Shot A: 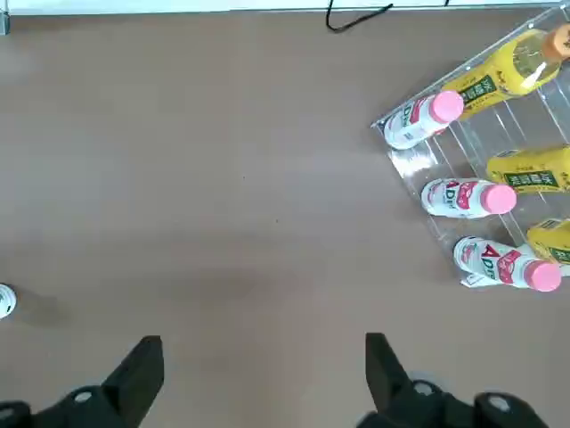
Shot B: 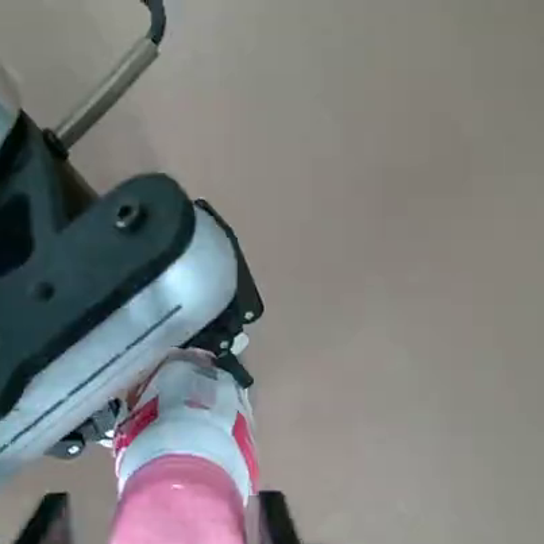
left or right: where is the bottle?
Left
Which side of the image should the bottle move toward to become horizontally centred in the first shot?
Left
